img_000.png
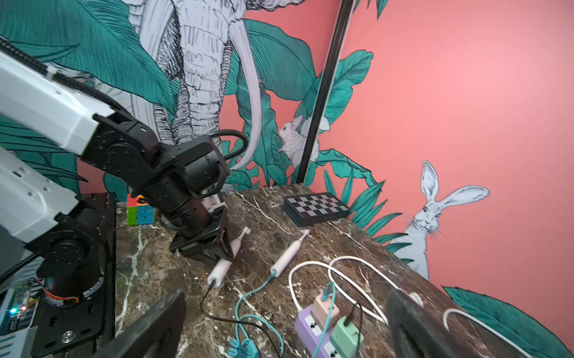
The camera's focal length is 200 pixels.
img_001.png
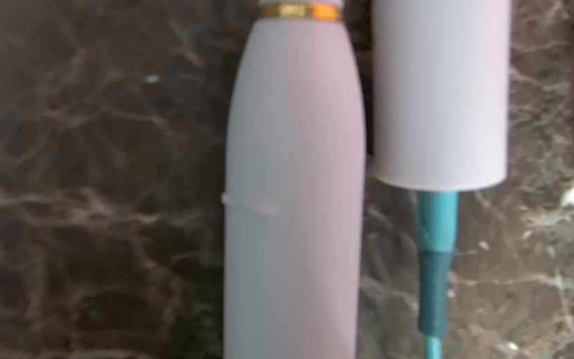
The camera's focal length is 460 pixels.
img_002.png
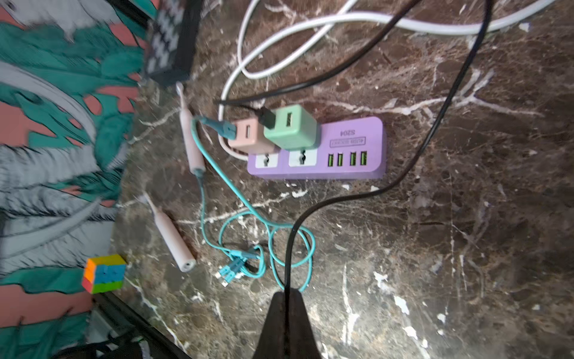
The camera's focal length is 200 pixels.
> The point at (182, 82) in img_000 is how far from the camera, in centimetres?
56.3 cm
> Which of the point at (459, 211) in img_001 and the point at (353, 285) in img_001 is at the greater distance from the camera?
The point at (459, 211) in img_001
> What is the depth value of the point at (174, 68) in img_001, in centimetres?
7.3 cm
